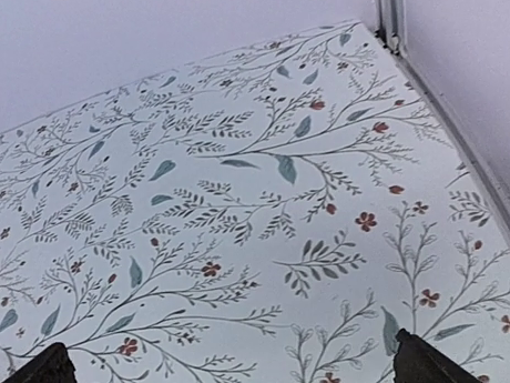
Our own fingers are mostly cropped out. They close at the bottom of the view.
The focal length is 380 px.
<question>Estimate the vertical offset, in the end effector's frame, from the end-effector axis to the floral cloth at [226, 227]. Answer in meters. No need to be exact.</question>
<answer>Go 0.09 m down.</answer>
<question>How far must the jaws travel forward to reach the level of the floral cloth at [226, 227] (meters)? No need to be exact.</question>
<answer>Something like 0.20 m.</answer>
